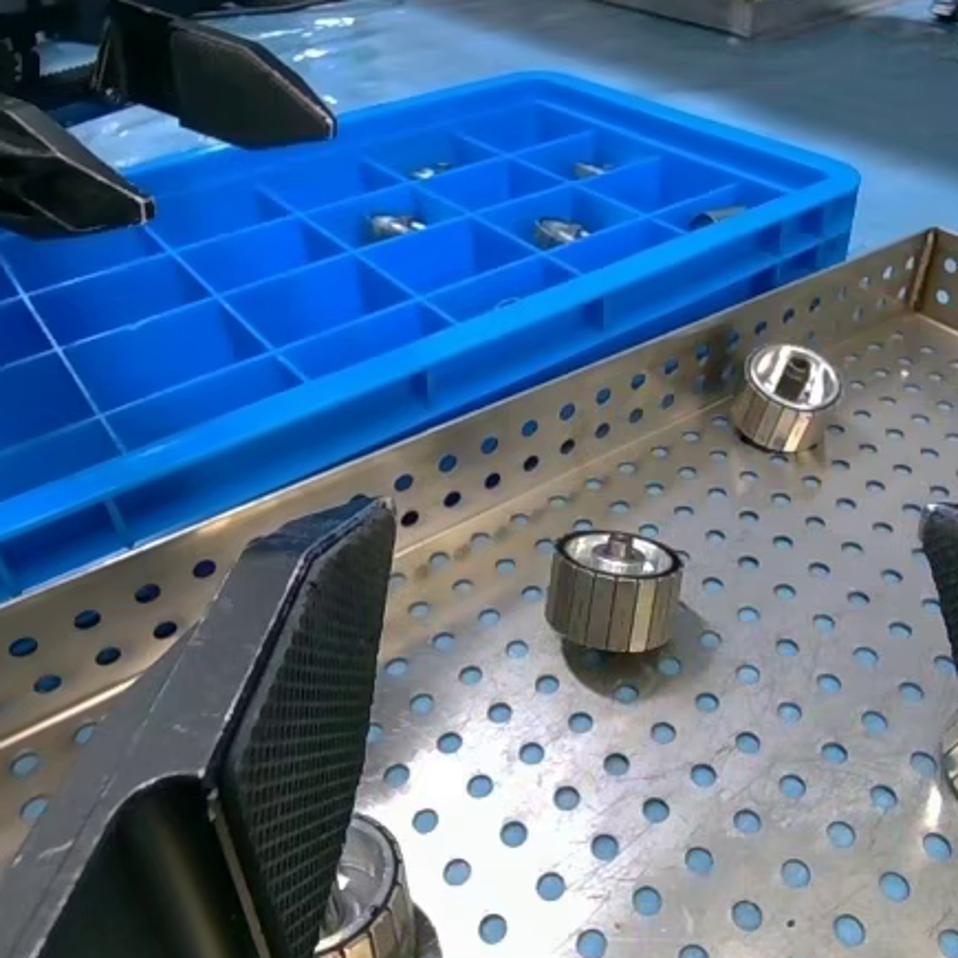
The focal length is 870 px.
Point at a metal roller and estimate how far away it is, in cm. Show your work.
Position in the image: (615, 582)
Edge pixels: (552, 583), (676, 599)
Apparent size = √((676 - 552)² + (599 - 583)²) = 125 px
Actual size ≈ 3.2 cm
Distance = focal length × actual size / apparent size = 870 × 3.2 / 125 = 22.3 cm
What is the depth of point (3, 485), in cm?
25.1
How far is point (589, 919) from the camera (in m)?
0.181
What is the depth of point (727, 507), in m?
0.280
